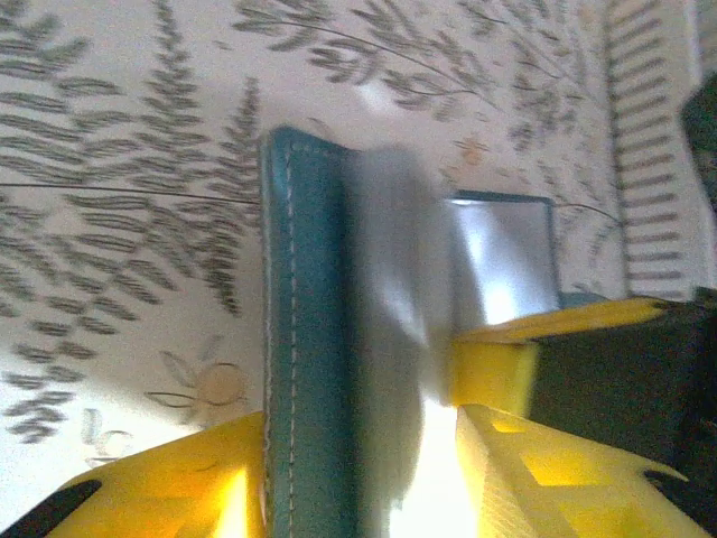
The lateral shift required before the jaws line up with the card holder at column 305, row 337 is 16mm to the left.
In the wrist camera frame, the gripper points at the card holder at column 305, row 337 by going up.
